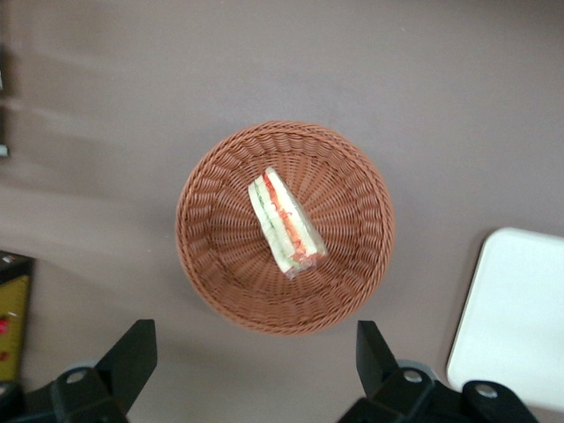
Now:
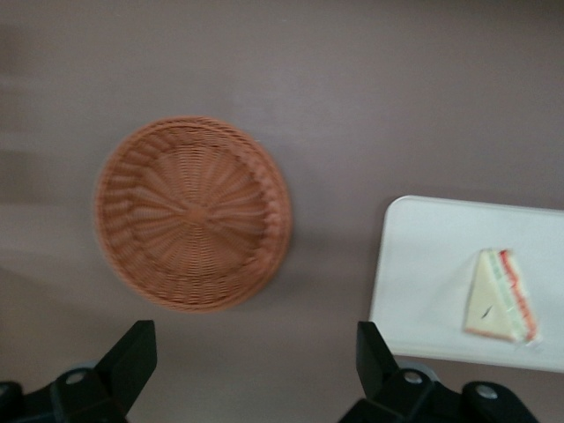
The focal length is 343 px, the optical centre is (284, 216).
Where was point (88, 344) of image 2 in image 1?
hidden
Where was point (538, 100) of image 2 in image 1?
out of view
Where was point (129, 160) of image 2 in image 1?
[221, 163]
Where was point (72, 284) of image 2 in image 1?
[132, 289]
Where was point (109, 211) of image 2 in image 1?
[192, 215]
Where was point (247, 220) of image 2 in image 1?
[337, 239]
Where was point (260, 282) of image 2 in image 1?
[351, 309]
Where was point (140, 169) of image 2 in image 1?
[228, 173]
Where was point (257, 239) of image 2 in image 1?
[347, 260]
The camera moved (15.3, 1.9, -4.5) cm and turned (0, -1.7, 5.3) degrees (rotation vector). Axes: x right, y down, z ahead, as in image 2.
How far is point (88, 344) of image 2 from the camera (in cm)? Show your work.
Same point in image 1: hidden, so can't triangulate
Depth by eye: about 59.6 cm
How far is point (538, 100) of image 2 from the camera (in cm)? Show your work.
Same point in image 1: out of view, so can't triangulate
Depth by eye: about 51.6 cm
